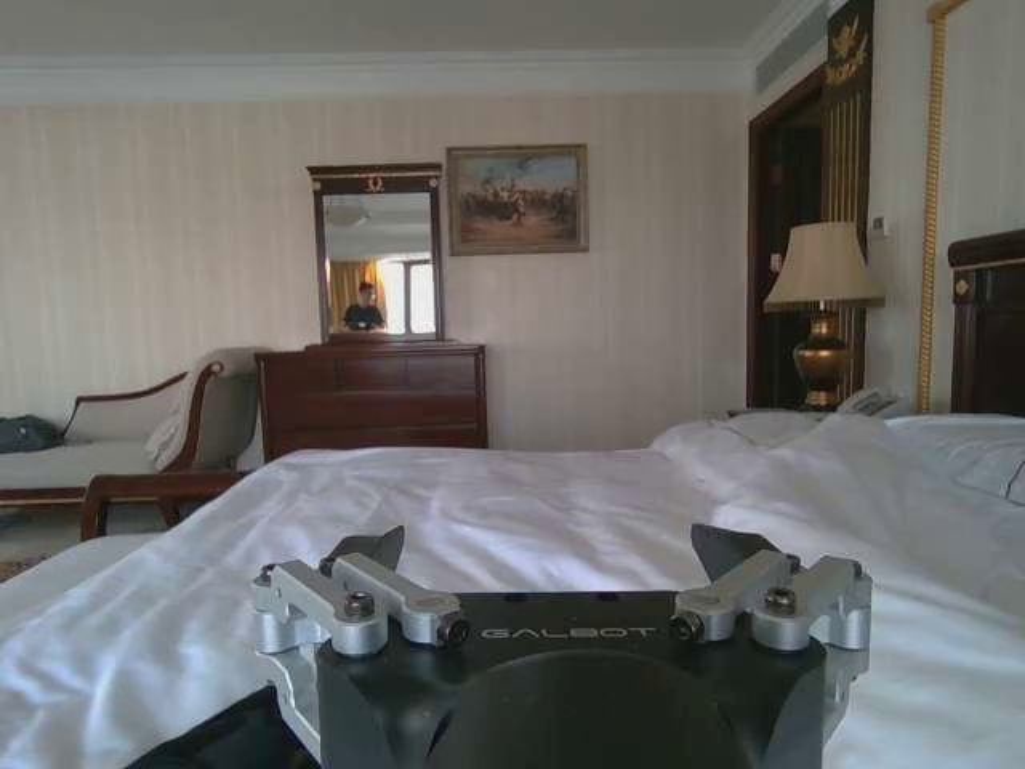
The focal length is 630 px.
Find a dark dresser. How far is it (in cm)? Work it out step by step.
Position in the image: (361, 393)
Opposite edges: (261, 404), (484, 391)
Apparent span = √((484 - 261)² + (404 - 391)²) = 223 px
Physical span ≈ 111.9 cm
Distance from the camera = focal length · physical span / apparent span = 630 · 111.9 / 223 = 316.1 cm
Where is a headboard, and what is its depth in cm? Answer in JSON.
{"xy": [987, 263], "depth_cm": 181.9}
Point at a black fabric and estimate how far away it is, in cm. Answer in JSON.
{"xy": [34, 431], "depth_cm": 331.2}
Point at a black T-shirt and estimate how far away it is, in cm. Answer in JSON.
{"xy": [361, 319], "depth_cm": 356.9}
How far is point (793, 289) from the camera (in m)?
2.384
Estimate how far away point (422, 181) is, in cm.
349.4
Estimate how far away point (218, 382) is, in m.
2.935
